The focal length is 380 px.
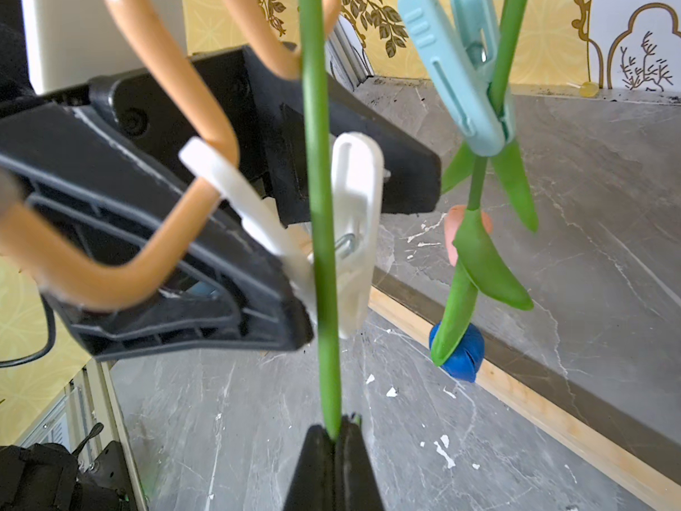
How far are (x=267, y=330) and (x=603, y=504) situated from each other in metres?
0.321

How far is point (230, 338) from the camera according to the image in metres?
0.097

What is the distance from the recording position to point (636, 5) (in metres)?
0.417

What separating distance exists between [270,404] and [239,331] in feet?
1.323

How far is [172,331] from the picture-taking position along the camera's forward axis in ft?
0.346

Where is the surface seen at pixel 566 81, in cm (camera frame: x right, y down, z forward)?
(31.7, -23.0, 53.7)

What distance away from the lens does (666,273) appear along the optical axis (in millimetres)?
348

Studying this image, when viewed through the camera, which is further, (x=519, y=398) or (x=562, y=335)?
(x=562, y=335)

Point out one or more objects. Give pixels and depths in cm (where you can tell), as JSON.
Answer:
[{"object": "white peg", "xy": [357, 216]}, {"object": "blue tulip", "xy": [458, 357]}, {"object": "cyan peg", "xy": [464, 65], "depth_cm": 11.1}]

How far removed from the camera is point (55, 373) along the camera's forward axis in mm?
686

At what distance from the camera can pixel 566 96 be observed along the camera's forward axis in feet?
1.678

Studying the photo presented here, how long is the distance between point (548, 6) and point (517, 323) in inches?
14.93

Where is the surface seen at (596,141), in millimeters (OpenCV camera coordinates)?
(299, -126, 452)

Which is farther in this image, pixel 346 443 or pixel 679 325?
pixel 679 325

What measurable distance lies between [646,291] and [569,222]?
9.5cm

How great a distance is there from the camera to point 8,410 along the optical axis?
0.659 metres

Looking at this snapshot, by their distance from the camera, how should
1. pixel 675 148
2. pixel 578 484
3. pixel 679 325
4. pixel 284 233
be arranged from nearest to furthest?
1. pixel 284 233
2. pixel 578 484
3. pixel 679 325
4. pixel 675 148

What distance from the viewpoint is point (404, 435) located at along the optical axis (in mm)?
375
